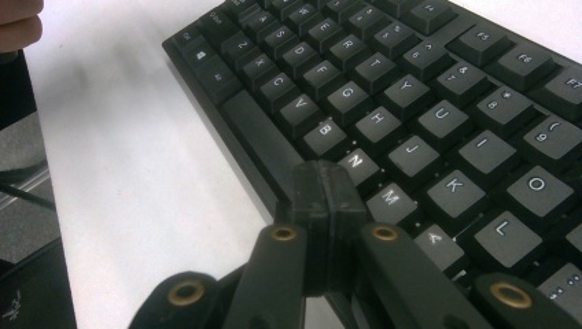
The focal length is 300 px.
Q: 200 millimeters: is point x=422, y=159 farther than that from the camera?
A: no
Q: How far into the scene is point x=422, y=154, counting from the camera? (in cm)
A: 10.7 centimeters
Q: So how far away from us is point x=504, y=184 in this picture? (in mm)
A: 97 millimeters
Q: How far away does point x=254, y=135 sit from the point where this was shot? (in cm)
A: 13.2 centimeters
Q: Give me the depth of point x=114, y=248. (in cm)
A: 14.1 centimeters
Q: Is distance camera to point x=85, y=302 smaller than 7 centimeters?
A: no
